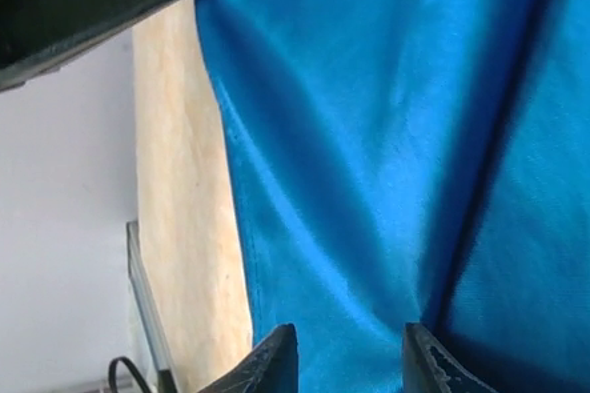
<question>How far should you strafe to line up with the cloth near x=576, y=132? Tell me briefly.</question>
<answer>Close to 4.0 centimeters to the right.</answer>
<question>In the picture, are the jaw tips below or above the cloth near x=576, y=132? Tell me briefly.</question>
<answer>In the picture, the jaw tips are below the cloth near x=576, y=132.</answer>
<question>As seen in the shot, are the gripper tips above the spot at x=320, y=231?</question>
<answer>No.</answer>
